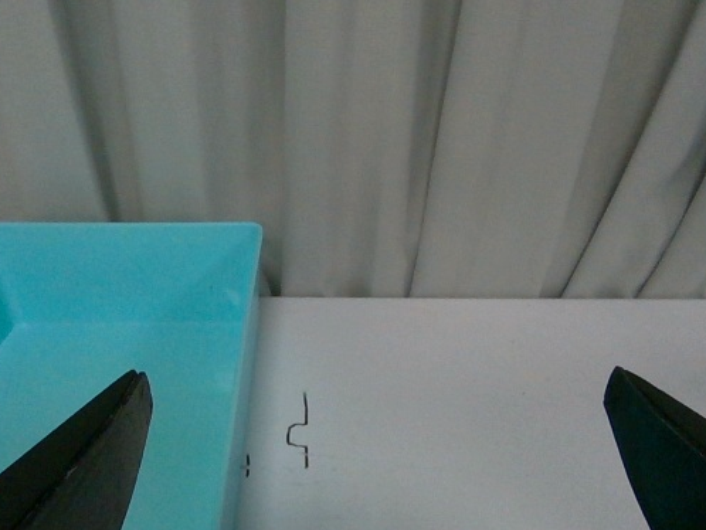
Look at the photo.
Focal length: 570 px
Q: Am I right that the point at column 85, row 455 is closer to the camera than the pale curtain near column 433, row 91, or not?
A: Yes
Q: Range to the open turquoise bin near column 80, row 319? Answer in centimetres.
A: 49.4
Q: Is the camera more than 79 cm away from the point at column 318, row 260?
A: No
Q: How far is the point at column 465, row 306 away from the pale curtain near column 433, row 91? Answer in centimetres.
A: 21.3
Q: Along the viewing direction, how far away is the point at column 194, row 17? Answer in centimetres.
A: 39.1
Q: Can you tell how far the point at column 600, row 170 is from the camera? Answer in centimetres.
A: 50.6
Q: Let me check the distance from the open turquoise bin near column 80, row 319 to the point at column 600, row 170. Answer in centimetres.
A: 48.0
